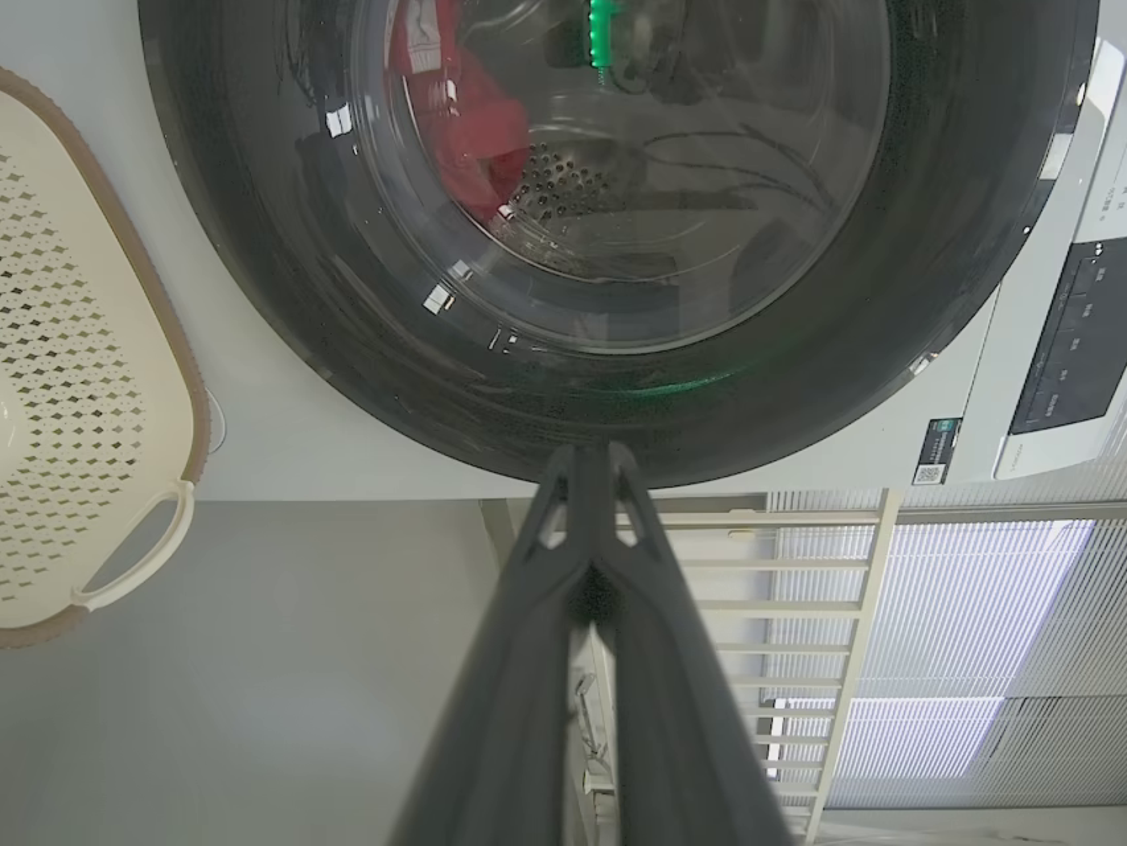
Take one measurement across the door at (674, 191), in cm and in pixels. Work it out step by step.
True size ≈ 47.2 cm
Edge pixels: (185, 191), (1039, 191)
Apparent size = 1039 − 185 = 854 px
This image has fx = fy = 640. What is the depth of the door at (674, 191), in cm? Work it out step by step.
Distance = focal length × true size ÷ apparent size = 640 × 47.2 ÷ 854 = 35.4 cm
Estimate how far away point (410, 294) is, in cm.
41.5
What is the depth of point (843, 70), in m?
0.353
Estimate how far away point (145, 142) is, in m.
0.399
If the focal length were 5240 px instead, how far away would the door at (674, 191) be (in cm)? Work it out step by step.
Distance = focal length × true size ÷ apparent size = 5240 × 47.2 ÷ 854 = 289.6 cm
